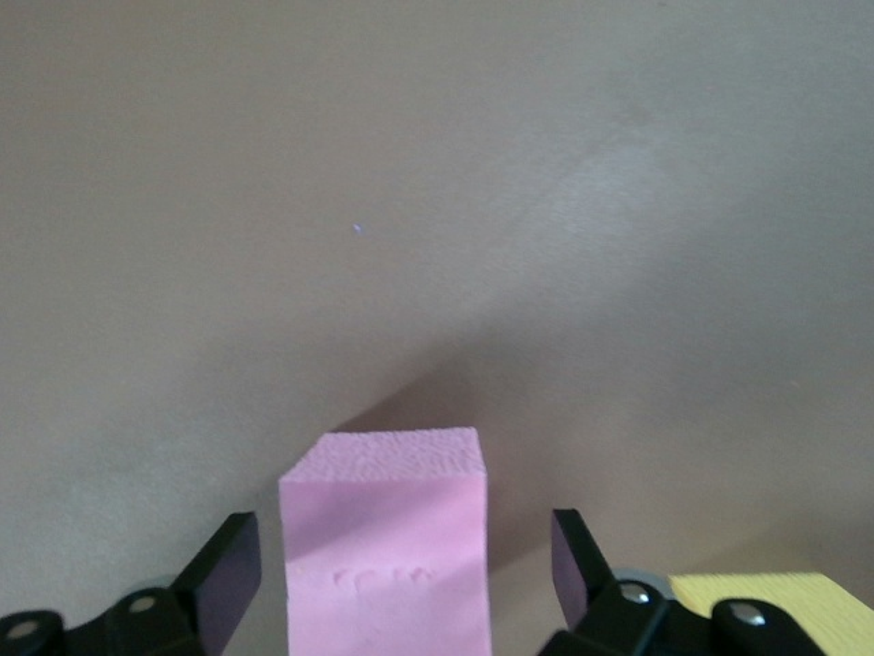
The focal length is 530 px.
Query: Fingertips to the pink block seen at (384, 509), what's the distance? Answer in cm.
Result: 1.7 cm
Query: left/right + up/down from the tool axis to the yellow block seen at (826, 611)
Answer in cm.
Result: Right: 14.8 cm, down: 4.2 cm
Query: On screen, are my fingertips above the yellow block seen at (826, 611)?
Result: Yes
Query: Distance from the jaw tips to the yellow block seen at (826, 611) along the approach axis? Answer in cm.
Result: 1.6 cm
